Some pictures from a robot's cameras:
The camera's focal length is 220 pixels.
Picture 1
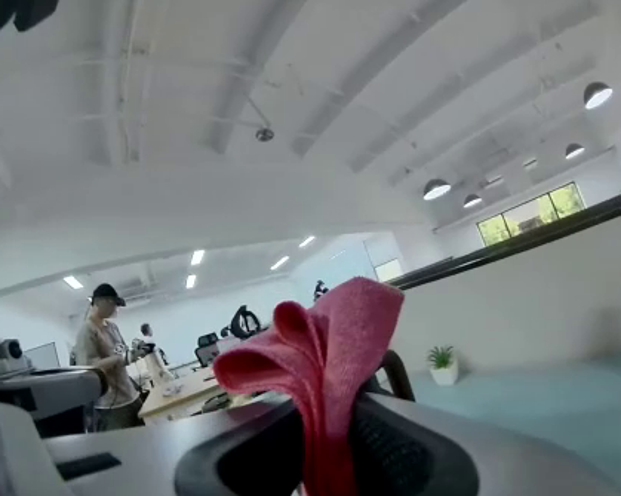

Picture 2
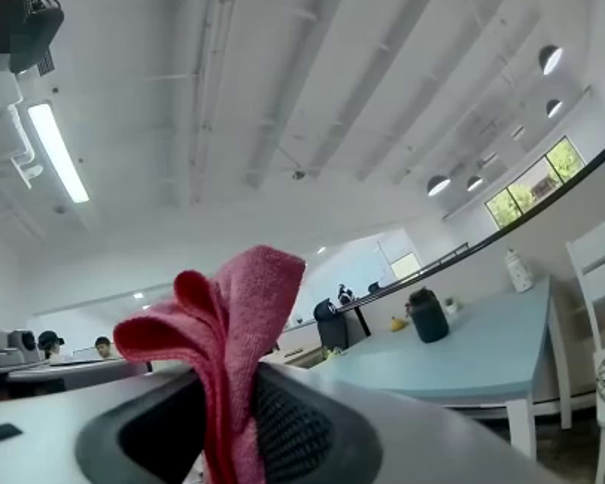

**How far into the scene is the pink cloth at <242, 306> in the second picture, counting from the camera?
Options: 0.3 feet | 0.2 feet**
0.3 feet

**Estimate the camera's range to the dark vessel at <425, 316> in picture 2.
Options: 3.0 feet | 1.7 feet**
3.0 feet

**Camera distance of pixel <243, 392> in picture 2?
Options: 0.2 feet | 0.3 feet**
0.3 feet

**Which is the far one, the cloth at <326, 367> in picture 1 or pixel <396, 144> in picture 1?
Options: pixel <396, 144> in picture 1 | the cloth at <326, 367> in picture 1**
pixel <396, 144> in picture 1

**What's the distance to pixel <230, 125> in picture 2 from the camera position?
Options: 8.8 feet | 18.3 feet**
8.8 feet

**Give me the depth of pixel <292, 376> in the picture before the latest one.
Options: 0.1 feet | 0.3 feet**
0.3 feet

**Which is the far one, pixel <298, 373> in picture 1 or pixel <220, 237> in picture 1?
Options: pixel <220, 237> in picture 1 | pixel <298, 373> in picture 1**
pixel <220, 237> in picture 1

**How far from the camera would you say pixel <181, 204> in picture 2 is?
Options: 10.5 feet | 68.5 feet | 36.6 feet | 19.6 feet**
10.5 feet

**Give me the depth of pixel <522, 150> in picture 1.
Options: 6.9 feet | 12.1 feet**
12.1 feet

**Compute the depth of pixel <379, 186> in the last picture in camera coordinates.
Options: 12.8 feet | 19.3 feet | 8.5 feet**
19.3 feet

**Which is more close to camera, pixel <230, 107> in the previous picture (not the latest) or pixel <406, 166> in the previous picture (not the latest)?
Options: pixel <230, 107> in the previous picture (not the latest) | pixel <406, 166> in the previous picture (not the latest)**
pixel <230, 107> in the previous picture (not the latest)

